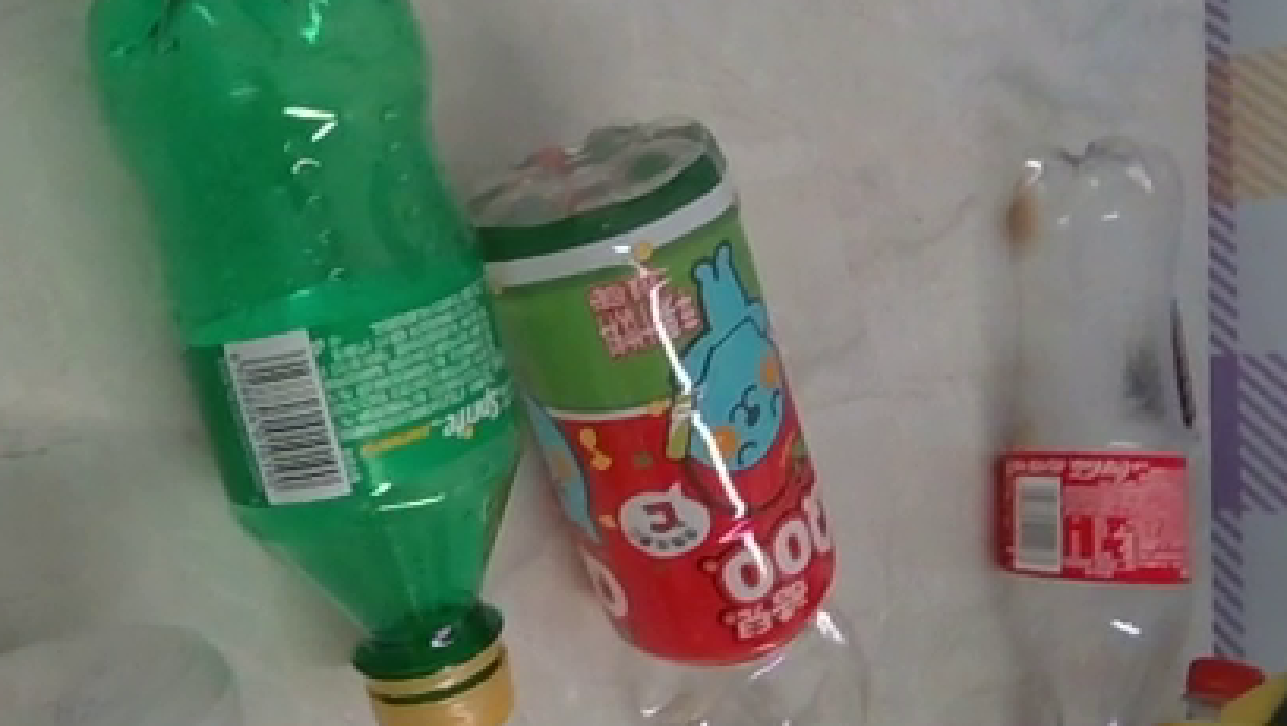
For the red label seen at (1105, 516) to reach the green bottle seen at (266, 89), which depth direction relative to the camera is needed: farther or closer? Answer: Closer
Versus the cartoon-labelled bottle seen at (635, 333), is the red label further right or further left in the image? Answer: Right
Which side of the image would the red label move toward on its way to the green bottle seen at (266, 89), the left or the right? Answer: Left
